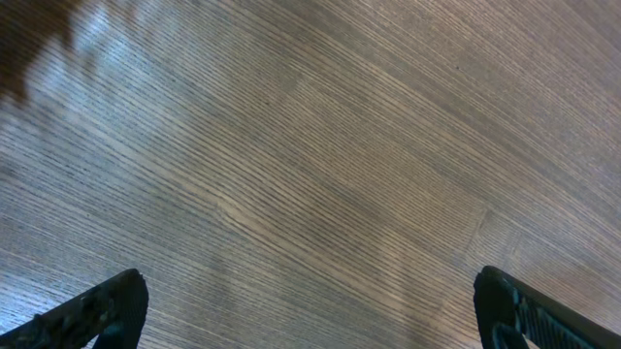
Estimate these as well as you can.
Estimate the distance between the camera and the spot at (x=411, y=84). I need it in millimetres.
approx. 214 mm
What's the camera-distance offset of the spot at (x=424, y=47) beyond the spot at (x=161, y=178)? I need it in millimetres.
approx. 45 mm
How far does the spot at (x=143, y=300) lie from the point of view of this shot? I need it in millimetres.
approx. 90 mm
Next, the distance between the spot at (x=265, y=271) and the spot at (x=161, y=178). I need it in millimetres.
approx. 79 mm
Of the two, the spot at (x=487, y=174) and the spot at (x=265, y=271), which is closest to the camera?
the spot at (x=265, y=271)
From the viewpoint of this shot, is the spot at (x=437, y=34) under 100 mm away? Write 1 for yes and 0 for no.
0
